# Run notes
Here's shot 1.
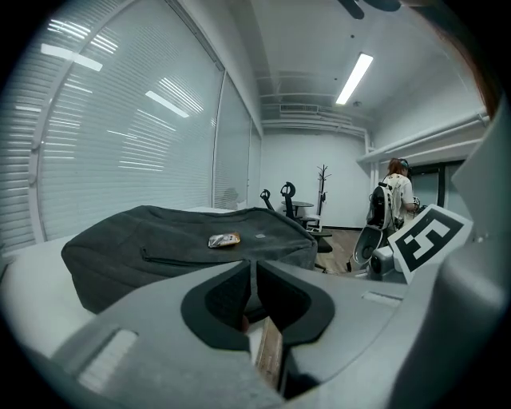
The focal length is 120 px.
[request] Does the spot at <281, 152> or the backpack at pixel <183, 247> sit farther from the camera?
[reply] The spot at <281, 152>
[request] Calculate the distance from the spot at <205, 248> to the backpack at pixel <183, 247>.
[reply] 4 centimetres
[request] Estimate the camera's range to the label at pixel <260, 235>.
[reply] 29 centimetres
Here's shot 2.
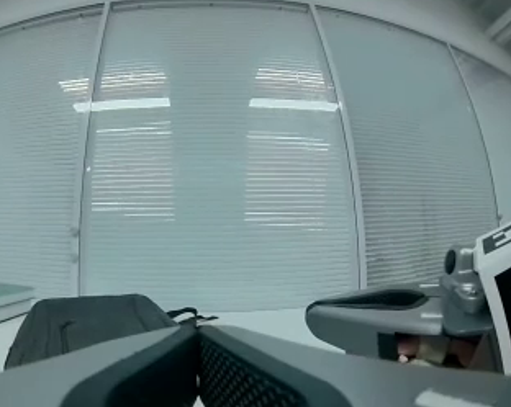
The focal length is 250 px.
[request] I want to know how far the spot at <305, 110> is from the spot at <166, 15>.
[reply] 86 centimetres
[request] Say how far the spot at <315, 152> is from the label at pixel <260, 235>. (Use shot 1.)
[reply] 342 centimetres
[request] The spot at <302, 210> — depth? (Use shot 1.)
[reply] 309 centimetres
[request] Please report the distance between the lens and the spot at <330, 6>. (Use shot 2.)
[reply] 125 centimetres
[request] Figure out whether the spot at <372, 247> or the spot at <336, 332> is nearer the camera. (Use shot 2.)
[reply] The spot at <336, 332>
